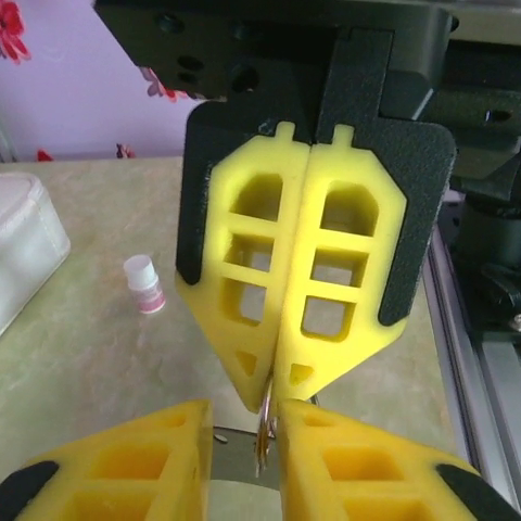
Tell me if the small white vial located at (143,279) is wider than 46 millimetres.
No
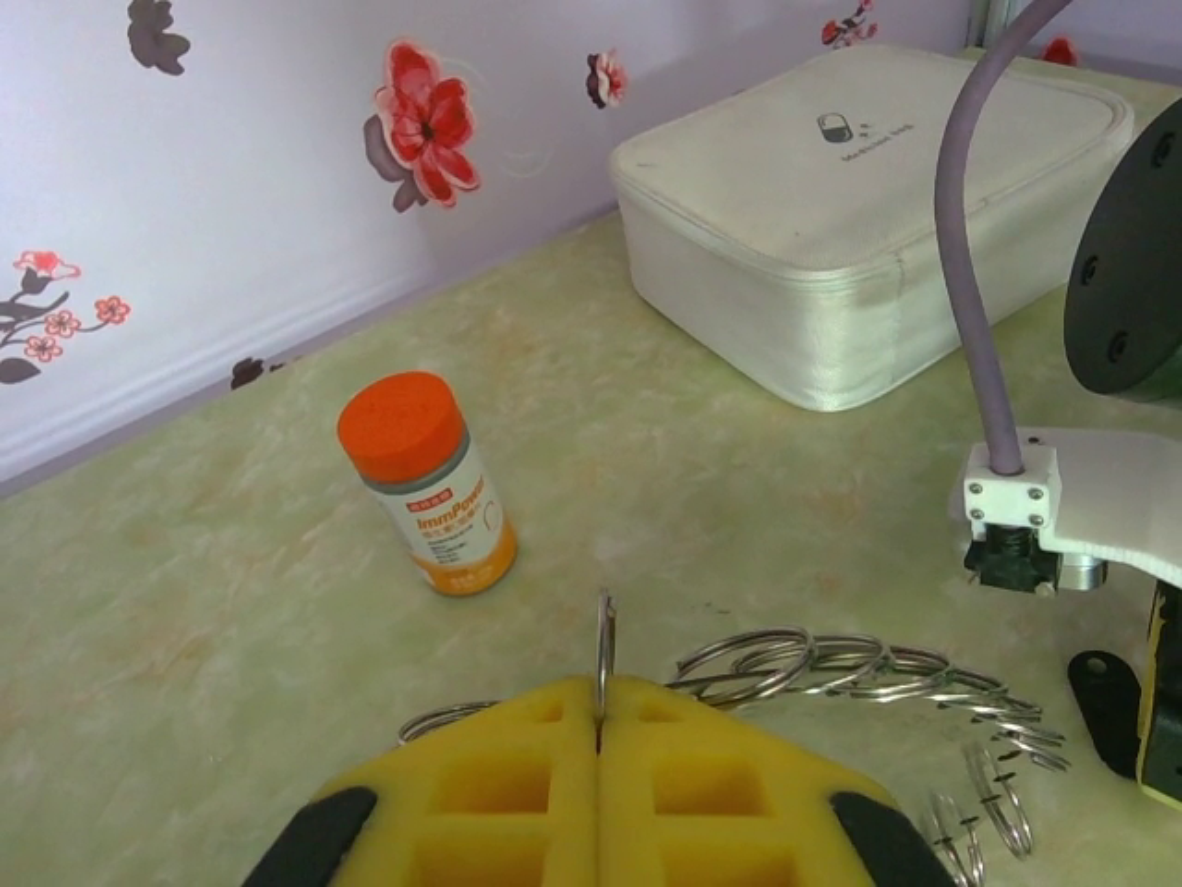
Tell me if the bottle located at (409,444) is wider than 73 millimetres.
No
